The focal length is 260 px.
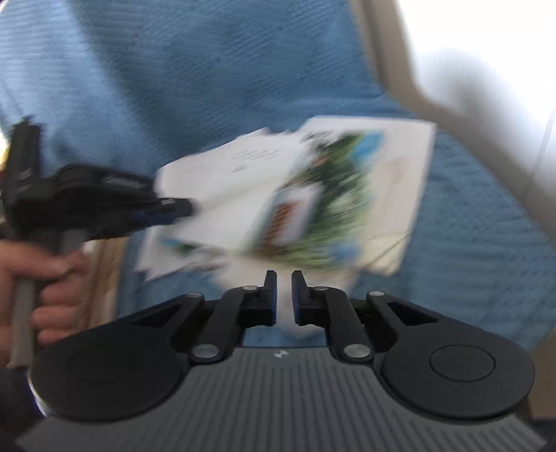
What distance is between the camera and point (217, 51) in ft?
0.90

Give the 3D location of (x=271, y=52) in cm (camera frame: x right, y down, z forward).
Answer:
(-1.2, -21.0, 28.8)

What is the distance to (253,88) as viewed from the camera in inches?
12.53

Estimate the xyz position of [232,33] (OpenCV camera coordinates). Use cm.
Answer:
(-6.0, -22.7, 26.3)

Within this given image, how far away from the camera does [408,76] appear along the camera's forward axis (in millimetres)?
346

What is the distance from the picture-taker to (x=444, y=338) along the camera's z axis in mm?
55

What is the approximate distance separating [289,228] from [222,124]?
20.9 centimetres

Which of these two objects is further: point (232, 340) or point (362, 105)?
point (362, 105)

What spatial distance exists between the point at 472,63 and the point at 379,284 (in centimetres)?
28.0

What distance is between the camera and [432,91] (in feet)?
1.02

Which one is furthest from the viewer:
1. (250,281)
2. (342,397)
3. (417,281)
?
(250,281)

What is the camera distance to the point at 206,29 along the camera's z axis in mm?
252

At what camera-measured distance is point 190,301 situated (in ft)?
0.26

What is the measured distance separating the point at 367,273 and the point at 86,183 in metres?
0.20

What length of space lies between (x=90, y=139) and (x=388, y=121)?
0.45 metres

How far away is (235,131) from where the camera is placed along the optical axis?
1.150 feet

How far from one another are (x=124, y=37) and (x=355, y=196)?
13.17 inches

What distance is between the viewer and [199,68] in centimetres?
28.5

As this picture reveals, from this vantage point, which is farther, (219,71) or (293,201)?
(219,71)

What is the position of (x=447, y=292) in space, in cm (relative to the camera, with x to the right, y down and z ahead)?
(10.5, 4.8, 13.5)

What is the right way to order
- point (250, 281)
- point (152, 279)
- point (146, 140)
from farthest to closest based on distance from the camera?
1. point (146, 140)
2. point (152, 279)
3. point (250, 281)

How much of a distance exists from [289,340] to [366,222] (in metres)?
0.10

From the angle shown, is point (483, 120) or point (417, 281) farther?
point (483, 120)
